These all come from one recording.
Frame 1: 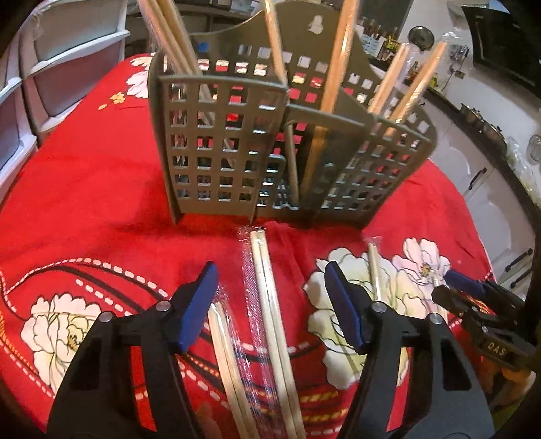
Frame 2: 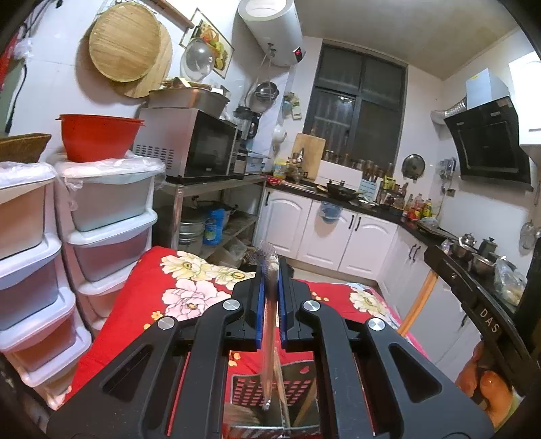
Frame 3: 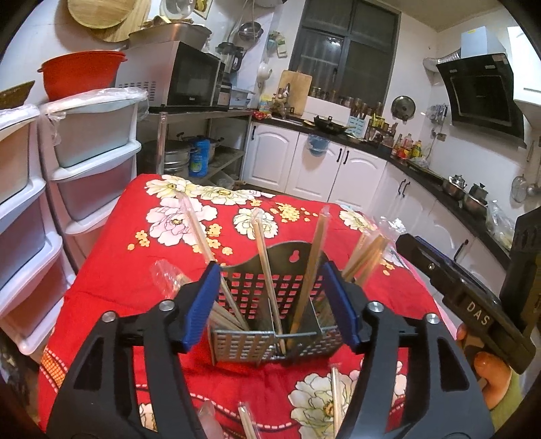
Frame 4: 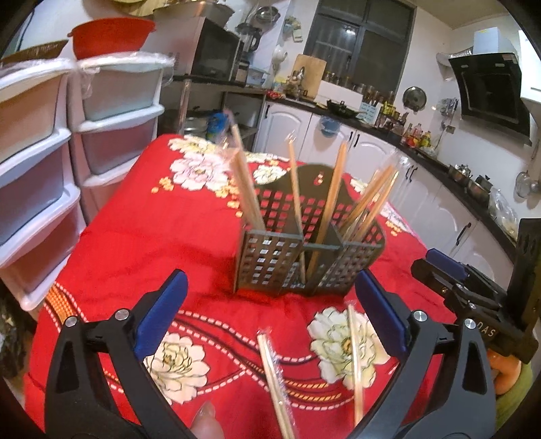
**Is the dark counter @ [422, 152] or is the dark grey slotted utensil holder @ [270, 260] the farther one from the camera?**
dark counter

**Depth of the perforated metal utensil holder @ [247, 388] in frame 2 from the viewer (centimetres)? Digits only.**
20.9

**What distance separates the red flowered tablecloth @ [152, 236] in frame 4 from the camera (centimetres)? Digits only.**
28.7

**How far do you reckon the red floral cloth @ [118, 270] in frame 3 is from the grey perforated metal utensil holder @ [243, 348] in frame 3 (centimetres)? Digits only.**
26.1

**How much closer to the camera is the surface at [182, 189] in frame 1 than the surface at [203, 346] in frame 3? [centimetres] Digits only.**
9.9

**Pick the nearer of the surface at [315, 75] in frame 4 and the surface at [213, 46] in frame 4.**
surface at [213, 46] in frame 4

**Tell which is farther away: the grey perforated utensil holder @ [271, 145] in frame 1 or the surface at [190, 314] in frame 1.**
grey perforated utensil holder @ [271, 145] in frame 1

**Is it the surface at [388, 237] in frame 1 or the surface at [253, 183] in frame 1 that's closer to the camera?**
surface at [253, 183] in frame 1

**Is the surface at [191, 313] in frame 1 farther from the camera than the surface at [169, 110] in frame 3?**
No.

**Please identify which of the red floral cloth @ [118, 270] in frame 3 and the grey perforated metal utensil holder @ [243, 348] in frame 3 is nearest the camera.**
grey perforated metal utensil holder

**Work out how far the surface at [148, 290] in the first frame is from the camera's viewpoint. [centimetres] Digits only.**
11.0

